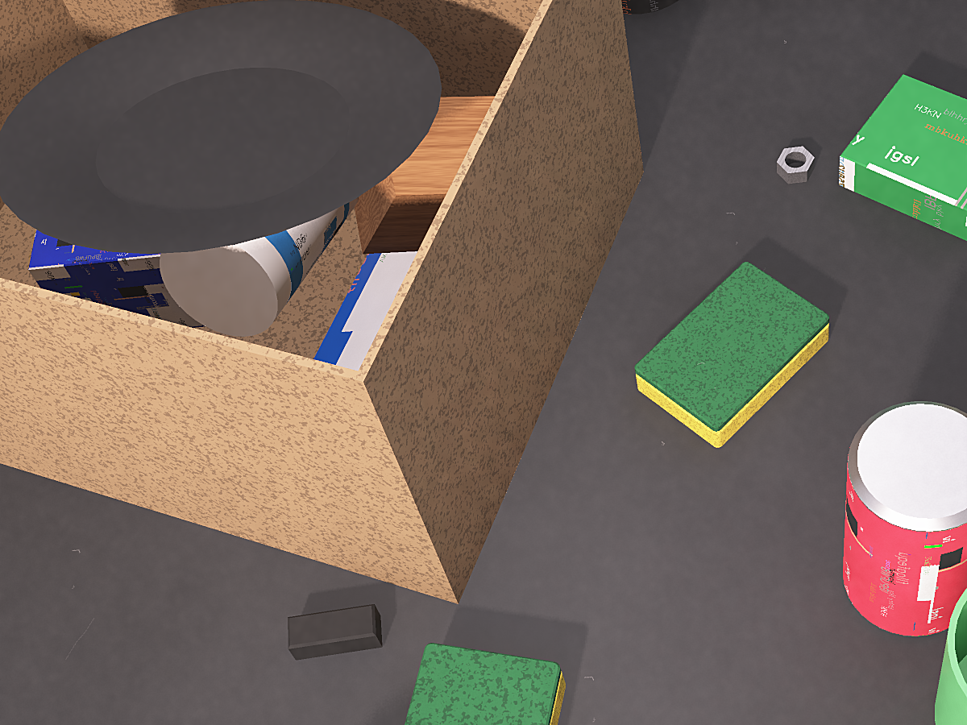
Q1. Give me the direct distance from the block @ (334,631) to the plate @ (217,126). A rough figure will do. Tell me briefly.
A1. Straight-line distance, the block @ (334,631) to the plate @ (217,126): 27 cm.

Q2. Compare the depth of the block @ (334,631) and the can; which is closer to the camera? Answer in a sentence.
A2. Comparing the block @ (334,631) and the can, the smaller distance from the camera belongs to the can.

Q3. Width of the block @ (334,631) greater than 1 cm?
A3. yep

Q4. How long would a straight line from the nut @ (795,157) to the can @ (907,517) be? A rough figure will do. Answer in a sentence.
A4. The vector from the nut @ (795,157) to the can @ (907,517) has a length of 33 cm.

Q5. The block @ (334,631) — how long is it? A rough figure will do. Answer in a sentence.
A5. The real-world length of the block @ (334,631) comes to approximately 5 cm.

